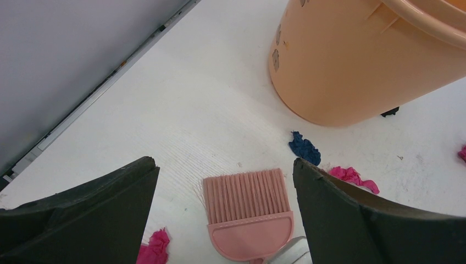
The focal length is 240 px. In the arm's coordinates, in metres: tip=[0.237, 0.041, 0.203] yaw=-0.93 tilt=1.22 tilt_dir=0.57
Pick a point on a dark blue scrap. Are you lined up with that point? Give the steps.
Dark blue scrap: pixel (305, 150)
Going straight down, the gripper lands at: (204, 191)
Gap right in the picture: about 0.151 m
Gap up in the picture: about 0.063 m
Picture right, in the arm's axes = (cos(yaw), sin(yaw)) = (cos(-0.93), sin(-0.93)) = (0.598, -0.802)
Picture up, in the arm's axes = (-sin(yaw), cos(yaw)) = (0.802, 0.598)
Move = gap right * picture right + gap up * picture up = 0.151 * (0.598, -0.802) + 0.063 * (0.802, 0.598) = (0.141, -0.083) m
Target = tip + move = (0.237, 0.041) + (0.141, -0.083) = (0.378, -0.042) m
Length of the move = sqrt(0.141^2 + (-0.083)^2) = 0.164 m
Lined up (within 0.02 m)? 0.164 >= 0.02, so no
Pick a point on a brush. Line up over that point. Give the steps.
Brush: pixel (249, 214)
Going straight down, the gripper lands at: (204, 191)
Gap right in the picture: about 0.064 m
Gap up in the picture: about -0.029 m
Picture right, in the arm's axes = (cos(yaw), sin(yaw)) = (cos(-0.93), sin(-0.93)) = (0.598, -0.802)
Picture up, in the arm's axes = (-sin(yaw), cos(yaw)) = (0.802, 0.598)
Move = gap right * picture right + gap up * picture up = 0.064 * (0.598, -0.802) + (-0.029) * (0.802, 0.598) = (0.015, -0.069) m
Target = tip + move = (0.237, 0.041) + (0.015, -0.069) = (0.252, -0.028) m
Length of the move = sqrt(0.015^2 + (-0.069)^2) = 0.071 m
Lined up to begin with (within 0.02 m)? 0.071 >= 0.02, so no
